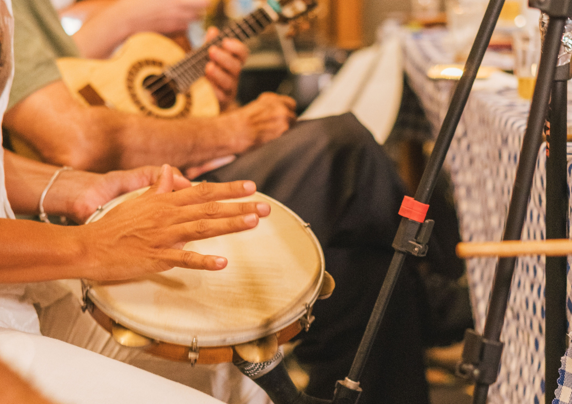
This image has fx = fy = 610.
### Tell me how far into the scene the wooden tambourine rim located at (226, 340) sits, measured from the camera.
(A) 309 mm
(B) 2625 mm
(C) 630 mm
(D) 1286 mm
C

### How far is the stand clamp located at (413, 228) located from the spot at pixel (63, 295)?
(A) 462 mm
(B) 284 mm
A

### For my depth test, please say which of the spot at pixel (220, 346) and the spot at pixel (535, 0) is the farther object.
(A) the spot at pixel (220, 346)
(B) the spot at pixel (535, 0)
A

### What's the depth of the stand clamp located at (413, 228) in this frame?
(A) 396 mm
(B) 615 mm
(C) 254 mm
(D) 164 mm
B

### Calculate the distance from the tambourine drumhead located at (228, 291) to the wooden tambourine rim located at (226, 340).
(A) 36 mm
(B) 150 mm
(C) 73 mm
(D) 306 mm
C

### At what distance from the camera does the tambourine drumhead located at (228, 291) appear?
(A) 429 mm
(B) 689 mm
B

